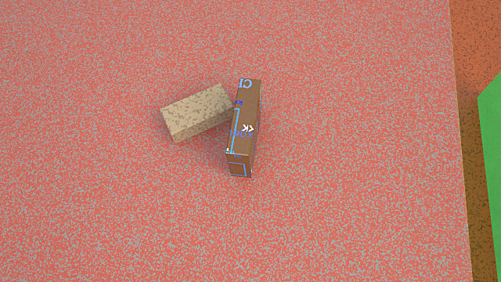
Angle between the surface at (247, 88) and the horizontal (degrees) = 0
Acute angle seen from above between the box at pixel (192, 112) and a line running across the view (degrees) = 26
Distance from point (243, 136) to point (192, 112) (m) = 0.058
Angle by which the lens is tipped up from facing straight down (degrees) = 27
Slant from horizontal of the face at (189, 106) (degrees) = 0
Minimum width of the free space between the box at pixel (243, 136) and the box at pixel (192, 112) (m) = 0.005
